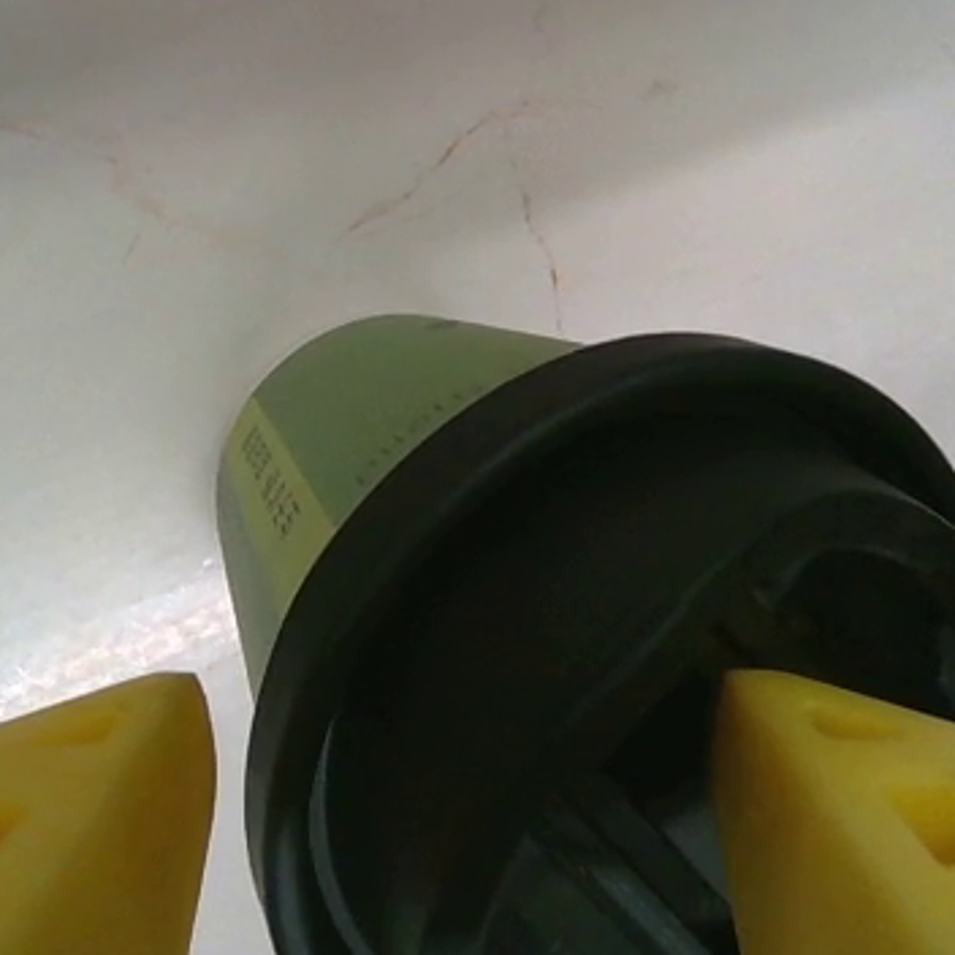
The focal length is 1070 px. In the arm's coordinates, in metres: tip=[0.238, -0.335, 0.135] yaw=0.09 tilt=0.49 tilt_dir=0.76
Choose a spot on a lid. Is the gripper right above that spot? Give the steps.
Lid: pixel (606, 603)
Spot straight below the gripper: (461, 726)
Offset right in the picture: about 0.010 m
Offset up in the picture: about 0.013 m
Picture right, in the arm's axes = (cos(yaw), sin(yaw)) = (cos(0.09), sin(0.09)) = (0.996, 0.090)
Picture up, in the arm's axes = (-sin(yaw), cos(yaw)) = (-0.090, 0.996)
Move = offset right * picture right + offset up * picture up = 0.010 * (0.996, 0.090) + 0.013 * (-0.090, 0.996) = (0.009, 0.014) m
Goal = tip + move = (0.238, -0.335) + (0.009, 0.014) = (0.247, -0.321) m
Distance to move = sqrt(0.009^2 + 0.014^2) = 0.017 m
Lined up (within 0.02 m)? 0.017 < 0.02, so yes
